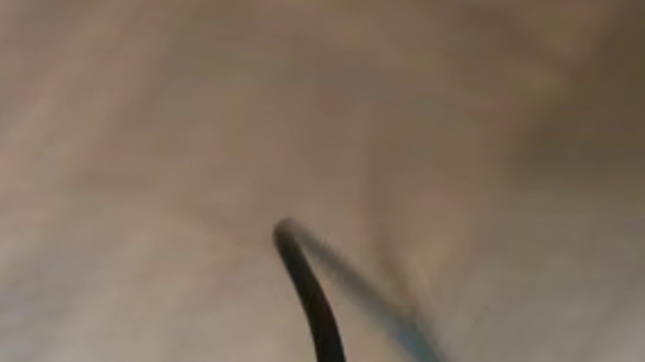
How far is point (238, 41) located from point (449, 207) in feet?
0.248

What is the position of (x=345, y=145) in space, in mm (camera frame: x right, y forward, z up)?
(7, 206, 10)

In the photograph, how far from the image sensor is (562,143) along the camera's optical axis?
203mm

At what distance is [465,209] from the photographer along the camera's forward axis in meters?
0.202

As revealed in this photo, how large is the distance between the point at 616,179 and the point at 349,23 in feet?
0.283

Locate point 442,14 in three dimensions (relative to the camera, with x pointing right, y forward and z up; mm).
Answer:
(34, 209, 47)

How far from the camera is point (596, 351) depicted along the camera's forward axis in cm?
19.5

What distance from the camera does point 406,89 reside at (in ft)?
0.679

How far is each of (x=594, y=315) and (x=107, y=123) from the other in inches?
5.71

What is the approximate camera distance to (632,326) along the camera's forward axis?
7.70 inches

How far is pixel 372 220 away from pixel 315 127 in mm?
30

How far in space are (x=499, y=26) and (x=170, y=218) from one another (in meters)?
0.107

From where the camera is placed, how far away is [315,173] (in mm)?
205

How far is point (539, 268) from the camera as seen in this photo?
19.9 cm

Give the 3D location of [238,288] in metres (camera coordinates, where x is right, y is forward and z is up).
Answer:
(-0.023, 0.201, -0.030)

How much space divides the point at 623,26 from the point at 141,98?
0.138m

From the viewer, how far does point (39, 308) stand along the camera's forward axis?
7.99 inches

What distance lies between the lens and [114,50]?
212 millimetres
